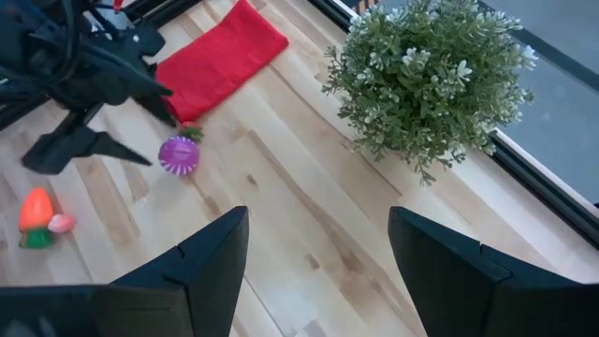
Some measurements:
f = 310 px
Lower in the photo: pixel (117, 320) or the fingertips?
pixel (117, 320)
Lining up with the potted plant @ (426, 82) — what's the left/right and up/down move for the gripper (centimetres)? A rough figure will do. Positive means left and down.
-10, -3
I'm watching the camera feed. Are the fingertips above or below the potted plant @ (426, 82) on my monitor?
below
